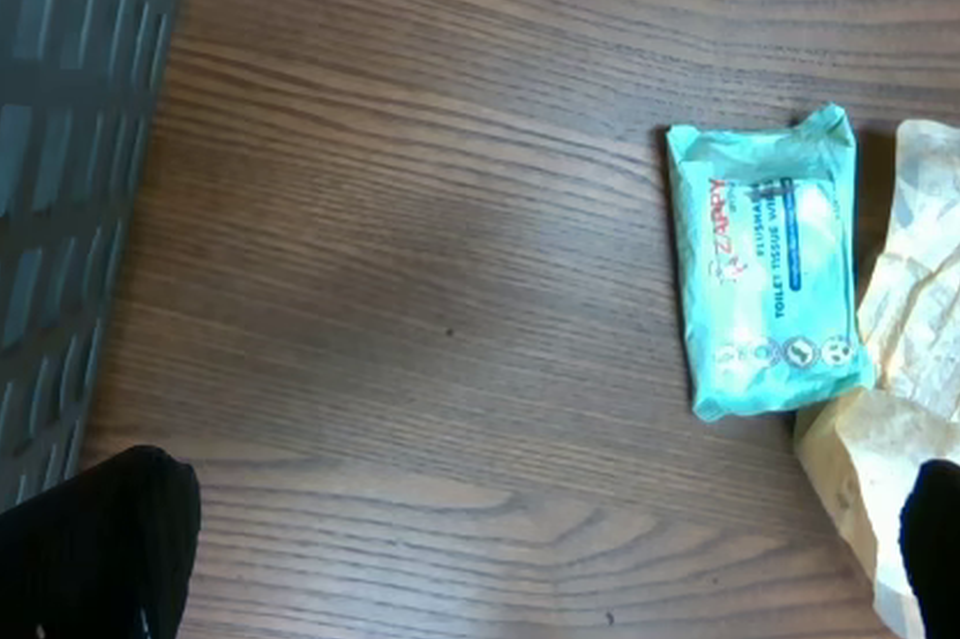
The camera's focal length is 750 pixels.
1. If the teal packet at column 762, row 183 were slid straight up to the top edge of the photo, would it still be in the left half?
(A) no
(B) yes
(A)
2. Turning the picture 90 degrees anticlockwise into portrait, which half would hold the teal packet at column 762, row 183, the top or bottom?
(A) bottom
(B) top
(B)
